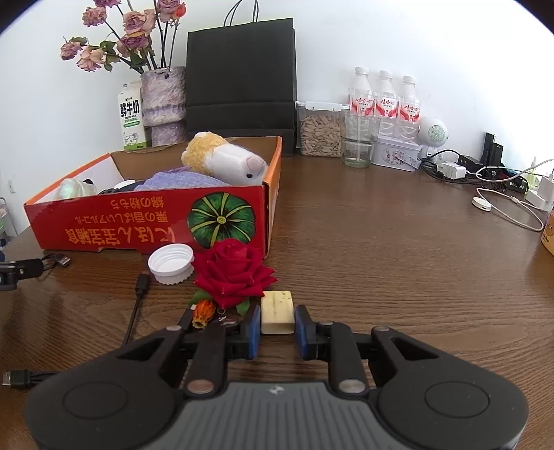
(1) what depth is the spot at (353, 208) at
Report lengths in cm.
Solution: 32.6 centimetres.
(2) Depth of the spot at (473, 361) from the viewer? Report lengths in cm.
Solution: 13.2 centimetres.
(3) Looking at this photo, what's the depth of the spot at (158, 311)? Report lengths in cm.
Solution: 18.0 centimetres.
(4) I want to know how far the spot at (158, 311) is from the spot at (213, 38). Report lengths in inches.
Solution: 23.0 inches.
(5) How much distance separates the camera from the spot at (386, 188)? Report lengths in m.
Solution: 0.396 metres.
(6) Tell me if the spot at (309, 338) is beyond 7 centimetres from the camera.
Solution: Yep.
